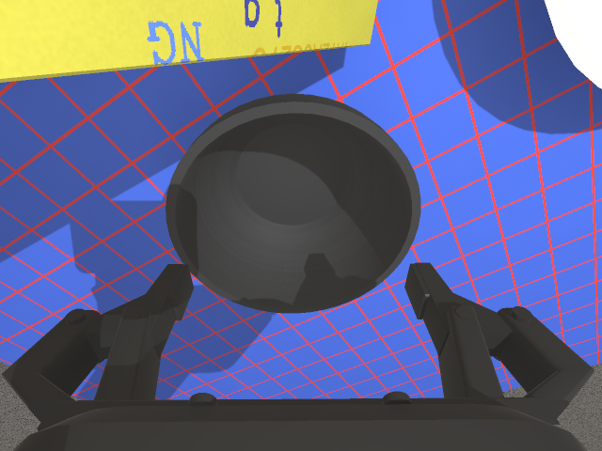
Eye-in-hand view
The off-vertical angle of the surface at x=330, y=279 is 9°.
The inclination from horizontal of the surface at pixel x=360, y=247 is 73°.
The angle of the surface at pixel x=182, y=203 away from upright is 4°.
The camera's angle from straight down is 35°.
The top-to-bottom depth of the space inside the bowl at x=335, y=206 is 4.9 centimeters.
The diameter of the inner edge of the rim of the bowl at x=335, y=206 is 9.9 centimeters.
